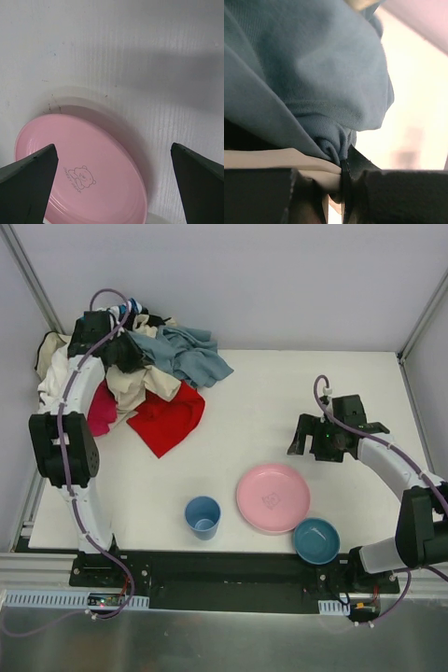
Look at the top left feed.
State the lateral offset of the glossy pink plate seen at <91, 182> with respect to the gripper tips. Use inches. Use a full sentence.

The left/right displacement of the glossy pink plate seen at <91, 182> relative to the tool tip is 1.3 inches to the left.

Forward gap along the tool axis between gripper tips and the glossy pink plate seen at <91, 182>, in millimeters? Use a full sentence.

Looking down the gripper's axis, the fingertips are behind the glossy pink plate seen at <91, 182> by 28 millimeters.

